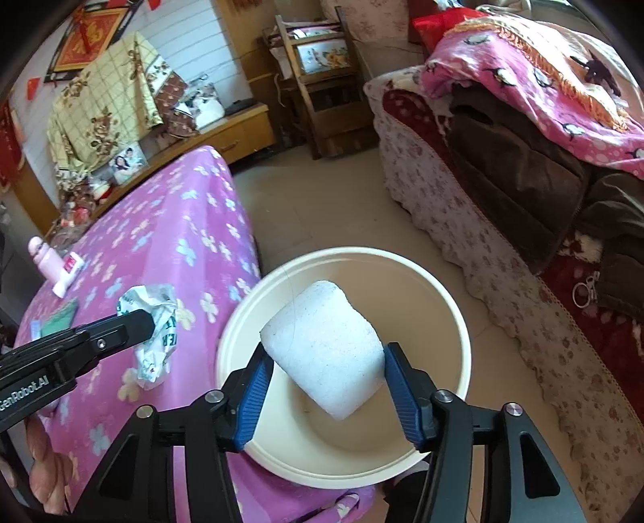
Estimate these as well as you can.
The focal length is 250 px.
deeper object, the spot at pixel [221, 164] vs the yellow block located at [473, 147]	not in the image
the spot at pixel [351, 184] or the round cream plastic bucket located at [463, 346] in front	the round cream plastic bucket located at [463, 346]
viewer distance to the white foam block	0.104 m
